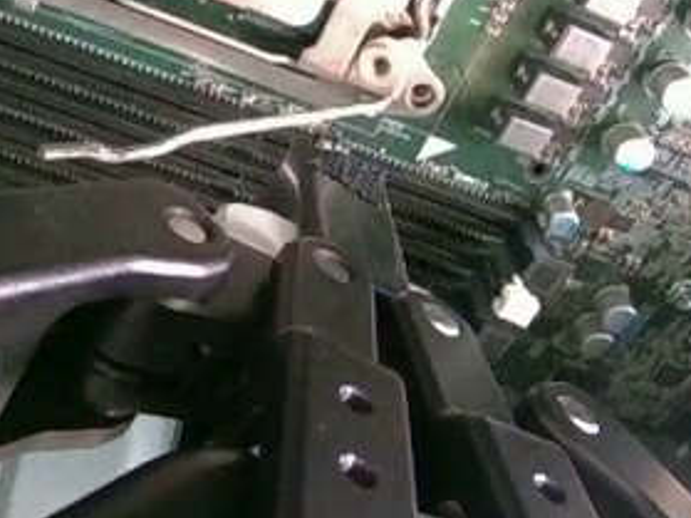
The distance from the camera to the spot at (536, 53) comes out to 20 cm.
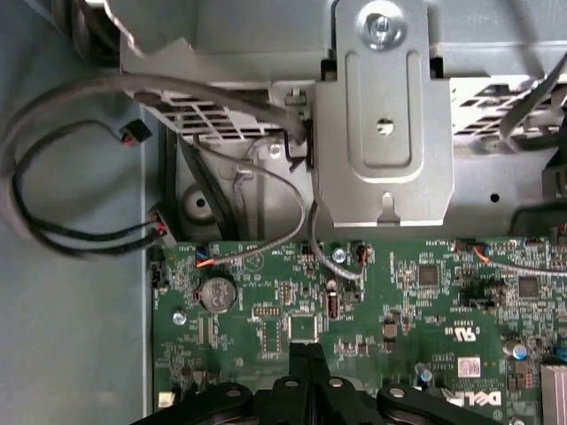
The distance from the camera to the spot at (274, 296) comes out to 21 cm.
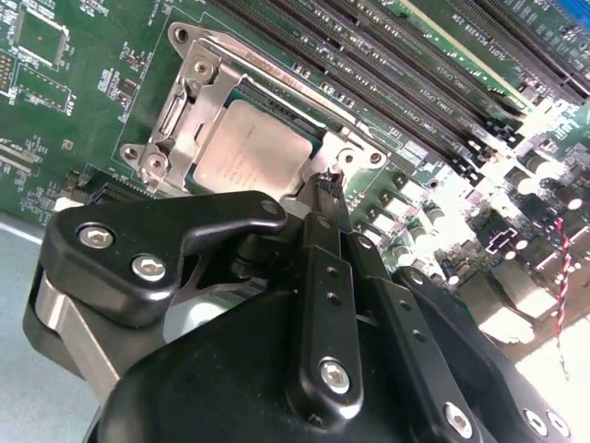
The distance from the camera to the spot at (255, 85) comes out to 15 cm.
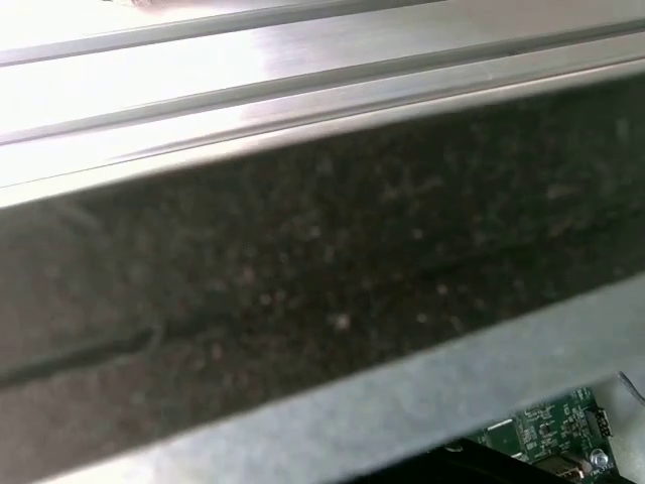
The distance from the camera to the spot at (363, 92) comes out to 20 cm.
